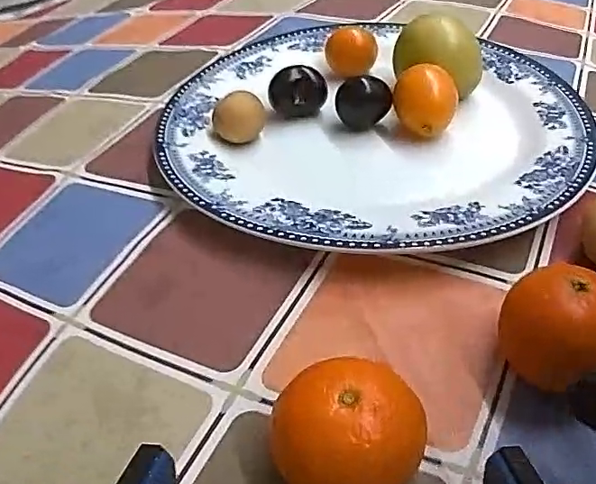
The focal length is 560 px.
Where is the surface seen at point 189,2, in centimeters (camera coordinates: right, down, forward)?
(-10.1, -22.4, 47.4)

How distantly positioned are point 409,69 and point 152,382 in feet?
0.593

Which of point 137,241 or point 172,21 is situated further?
point 172,21

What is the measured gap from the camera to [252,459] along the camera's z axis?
149 millimetres

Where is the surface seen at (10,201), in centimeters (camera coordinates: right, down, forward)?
(-14.9, -2.5, 26.1)

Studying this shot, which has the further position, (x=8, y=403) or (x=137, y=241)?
(x=137, y=241)

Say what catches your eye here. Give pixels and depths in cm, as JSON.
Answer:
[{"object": "checked cloth", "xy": [48, 242], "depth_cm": 23.2}]

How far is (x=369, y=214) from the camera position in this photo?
210 millimetres

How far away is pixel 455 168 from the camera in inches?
9.35

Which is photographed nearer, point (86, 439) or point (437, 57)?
point (86, 439)

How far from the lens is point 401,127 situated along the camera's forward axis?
26.7cm

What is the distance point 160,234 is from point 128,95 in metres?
0.148

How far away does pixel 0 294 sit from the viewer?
21.1 centimetres

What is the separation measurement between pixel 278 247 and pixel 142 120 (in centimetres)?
14.0

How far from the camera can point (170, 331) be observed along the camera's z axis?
0.616 feet

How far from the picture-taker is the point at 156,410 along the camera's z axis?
164 mm

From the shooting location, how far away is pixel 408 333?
0.583ft

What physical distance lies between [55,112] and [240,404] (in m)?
0.259
